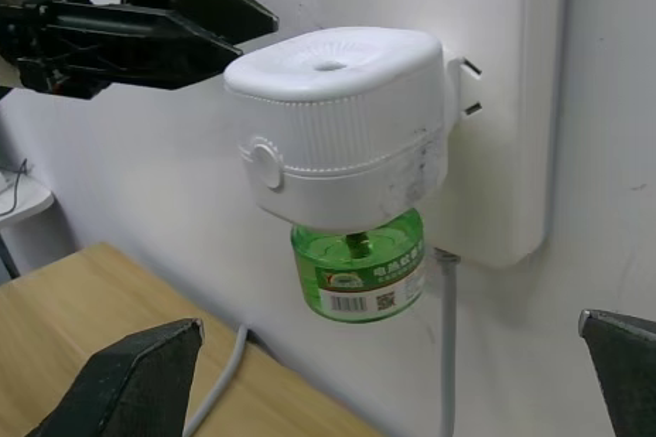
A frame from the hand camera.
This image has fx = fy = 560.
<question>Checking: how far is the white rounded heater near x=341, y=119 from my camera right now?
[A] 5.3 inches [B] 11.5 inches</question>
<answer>A</answer>
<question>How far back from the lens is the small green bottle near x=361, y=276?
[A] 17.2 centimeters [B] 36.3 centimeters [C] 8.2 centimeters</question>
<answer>A</answer>
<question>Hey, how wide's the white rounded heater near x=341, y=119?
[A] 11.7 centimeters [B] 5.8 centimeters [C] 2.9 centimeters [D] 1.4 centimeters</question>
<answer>B</answer>
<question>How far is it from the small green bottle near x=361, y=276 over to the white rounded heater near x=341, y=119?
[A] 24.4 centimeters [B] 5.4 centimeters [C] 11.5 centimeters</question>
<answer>B</answer>
